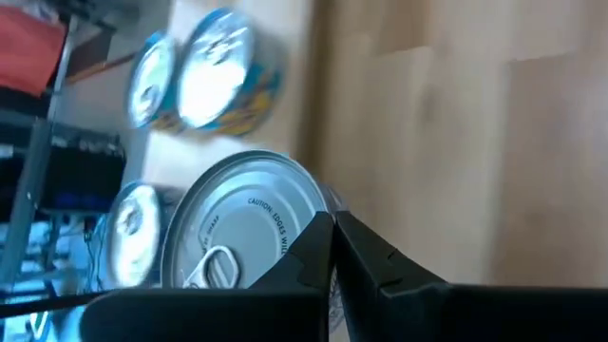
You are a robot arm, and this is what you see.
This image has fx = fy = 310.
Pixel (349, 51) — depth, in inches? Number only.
9.3
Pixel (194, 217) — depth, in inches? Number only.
5.7
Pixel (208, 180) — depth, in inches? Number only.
5.8
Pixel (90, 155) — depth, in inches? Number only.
90.6
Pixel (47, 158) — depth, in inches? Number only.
84.4
